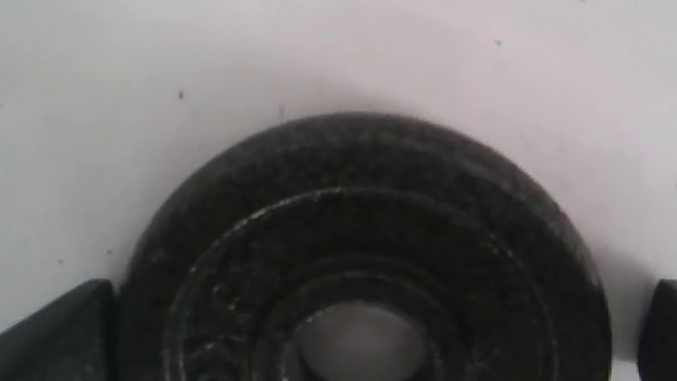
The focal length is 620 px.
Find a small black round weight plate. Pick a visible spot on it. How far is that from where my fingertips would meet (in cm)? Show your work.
Where the fingertips would meet: at (390, 324), depth ~ 12.0 cm
Small black round weight plate: at (393, 215), depth ~ 10.8 cm
Forward = object depth - fingertip depth = 10.8 - 12.0 = -1.2 cm
Right of the fingertips ~ 0.1 cm
Down from the fingertips ~ -2.2 cm
Straight-line distance = sqrt(forward**2 + right**2 + down**2) = sqrt((-1.2)**2 + 0.1**2 + (-2.2)**2) = 2.5 cm
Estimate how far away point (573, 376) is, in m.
0.113
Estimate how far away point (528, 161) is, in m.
0.118
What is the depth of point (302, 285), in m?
0.112
